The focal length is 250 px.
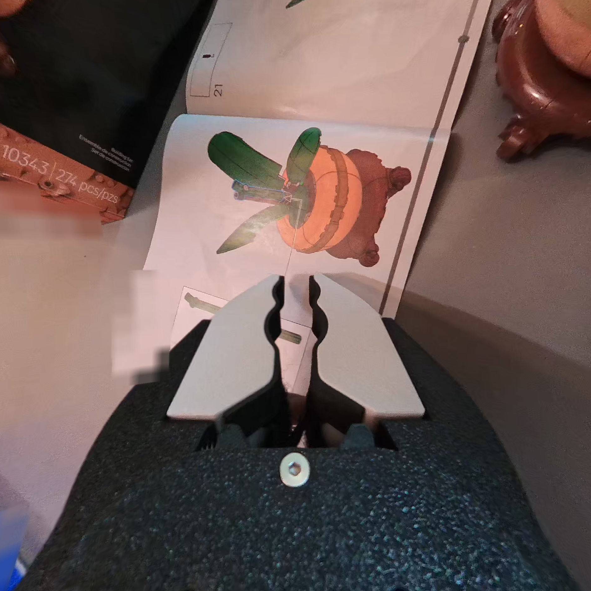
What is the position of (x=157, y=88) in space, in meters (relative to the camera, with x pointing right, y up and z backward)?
(-0.099, 0.148, -0.179)

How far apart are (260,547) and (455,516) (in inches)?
1.31

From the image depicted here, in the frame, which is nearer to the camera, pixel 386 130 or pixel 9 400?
pixel 386 130

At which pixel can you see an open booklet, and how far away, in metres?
(319, 201), 0.143 metres

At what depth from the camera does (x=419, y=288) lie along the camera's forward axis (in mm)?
131

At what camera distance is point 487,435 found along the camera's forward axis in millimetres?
59

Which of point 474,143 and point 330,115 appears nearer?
point 474,143

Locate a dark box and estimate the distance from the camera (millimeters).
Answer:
(75, 90), 144 millimeters

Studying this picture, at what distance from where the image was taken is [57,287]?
21.9 centimetres

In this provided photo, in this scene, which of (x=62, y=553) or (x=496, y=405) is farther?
(x=496, y=405)

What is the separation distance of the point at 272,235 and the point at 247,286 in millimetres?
36

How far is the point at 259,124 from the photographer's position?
0.160 m

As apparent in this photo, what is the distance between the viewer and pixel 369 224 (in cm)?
13.8

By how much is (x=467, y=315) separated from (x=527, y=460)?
0.067 meters

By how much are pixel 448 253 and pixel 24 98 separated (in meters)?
0.231

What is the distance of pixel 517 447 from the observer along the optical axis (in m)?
0.114

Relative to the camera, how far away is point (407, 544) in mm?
41

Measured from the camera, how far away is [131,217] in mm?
197

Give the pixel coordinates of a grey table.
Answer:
[515,253]

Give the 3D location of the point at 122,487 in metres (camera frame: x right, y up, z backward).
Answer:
(-0.035, -0.038, -0.051)
